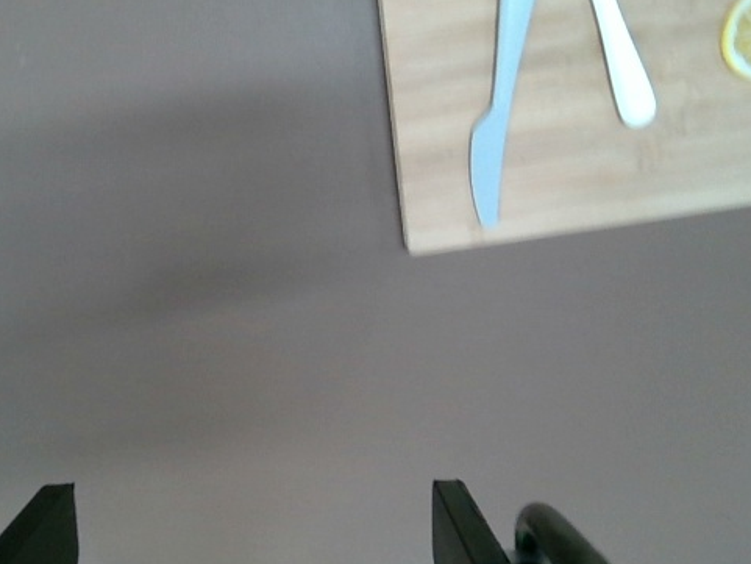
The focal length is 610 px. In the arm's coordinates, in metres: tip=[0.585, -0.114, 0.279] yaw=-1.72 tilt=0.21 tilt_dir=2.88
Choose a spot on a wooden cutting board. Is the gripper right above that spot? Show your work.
Wooden cutting board: pixel (712, 152)
Where the gripper would land: (283, 225)
Gap right in the image ≈ 0.298 m
Gap up in the image ≈ 0.052 m
Image right, in the arm's axes = (cos(yaw), sin(yaw)) = (cos(-1.72), sin(-1.72)) = (-0.149, -0.989)
Image up, in the arm's axes = (-sin(yaw), cos(yaw)) = (0.989, -0.149)
Move = gap right × image right + gap up × image up = 0.298 × (-0.149, -0.989) + 0.052 × (0.989, -0.149) = (0.007, -0.302) m
Goal = tip + move = (0.585, -0.114) + (0.007, -0.302) = (0.592, -0.416) m
Distance to move = √(0.007² + (-0.302)²) = 0.302 m
Lined up (within 0.02 m)? 0.302 ≥ 0.02, so no
